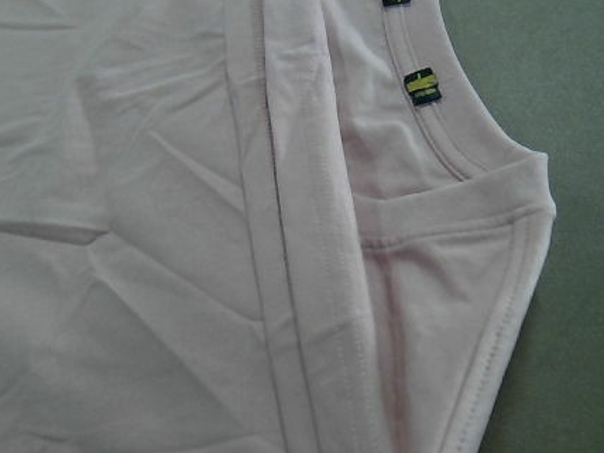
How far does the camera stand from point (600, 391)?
198mm

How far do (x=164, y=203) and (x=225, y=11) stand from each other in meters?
0.10

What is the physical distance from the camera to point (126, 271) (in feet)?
0.82

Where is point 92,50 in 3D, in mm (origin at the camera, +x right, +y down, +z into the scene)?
(-94, -80, 307)

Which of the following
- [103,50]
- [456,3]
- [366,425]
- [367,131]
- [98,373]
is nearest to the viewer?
[366,425]

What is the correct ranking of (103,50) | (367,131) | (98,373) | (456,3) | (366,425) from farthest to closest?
(103,50) > (456,3) > (367,131) > (98,373) > (366,425)

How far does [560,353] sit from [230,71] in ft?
0.57

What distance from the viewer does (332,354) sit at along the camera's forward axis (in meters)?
0.21

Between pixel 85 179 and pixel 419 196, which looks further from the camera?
pixel 85 179

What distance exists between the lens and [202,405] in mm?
221

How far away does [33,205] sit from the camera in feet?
0.89

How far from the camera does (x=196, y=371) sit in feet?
0.74

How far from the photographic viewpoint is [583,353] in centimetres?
20.5

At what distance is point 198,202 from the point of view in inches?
10.21

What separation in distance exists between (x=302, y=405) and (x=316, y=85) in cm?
12.8

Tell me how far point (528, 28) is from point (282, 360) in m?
0.17

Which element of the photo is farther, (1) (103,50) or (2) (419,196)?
(1) (103,50)

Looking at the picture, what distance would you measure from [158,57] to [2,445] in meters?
0.17

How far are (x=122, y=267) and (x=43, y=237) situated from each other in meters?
0.04

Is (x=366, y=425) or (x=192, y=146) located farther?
(x=192, y=146)

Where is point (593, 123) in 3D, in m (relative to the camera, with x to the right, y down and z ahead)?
(0.110, -0.039, 0.242)

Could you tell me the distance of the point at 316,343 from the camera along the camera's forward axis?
21.5 cm

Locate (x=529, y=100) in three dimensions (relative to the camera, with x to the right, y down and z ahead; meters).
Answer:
(0.089, -0.049, 0.251)
